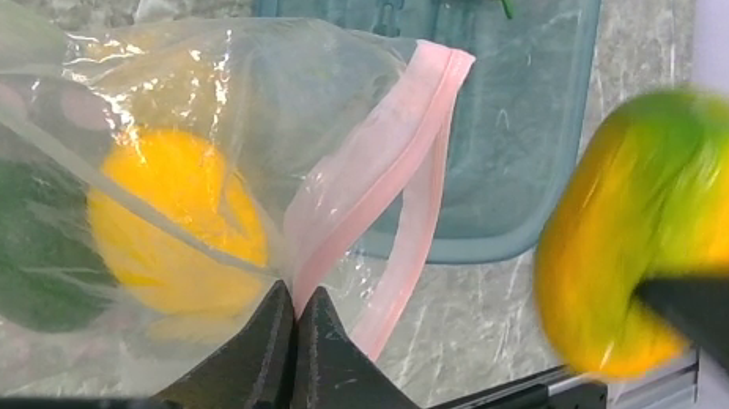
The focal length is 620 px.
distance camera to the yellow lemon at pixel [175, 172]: 262 millimeters
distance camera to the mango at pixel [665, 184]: 185 millimeters
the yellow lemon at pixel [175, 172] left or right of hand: left
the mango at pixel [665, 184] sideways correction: 107 millimeters to the right
